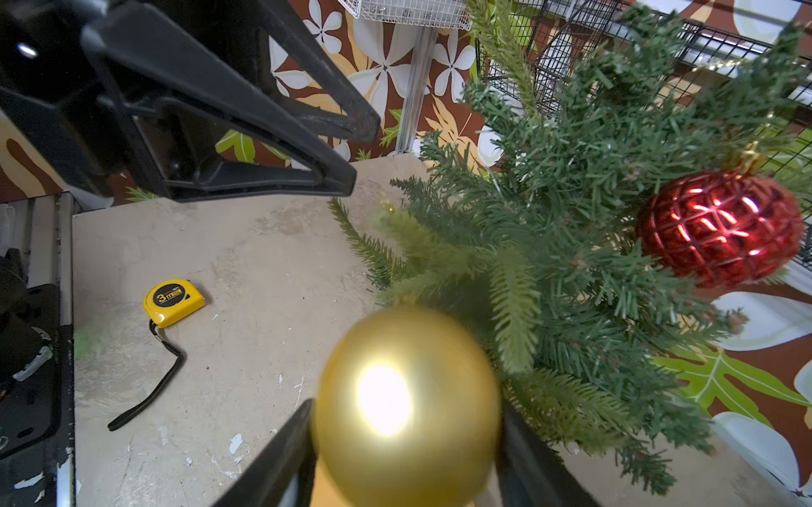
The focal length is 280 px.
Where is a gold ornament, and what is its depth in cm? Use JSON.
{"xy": [407, 416], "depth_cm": 7.4}
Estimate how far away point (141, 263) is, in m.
0.434
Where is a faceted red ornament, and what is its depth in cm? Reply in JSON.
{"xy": [720, 224], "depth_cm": 12.2}
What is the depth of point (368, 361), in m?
0.081
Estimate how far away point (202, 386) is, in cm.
34.5
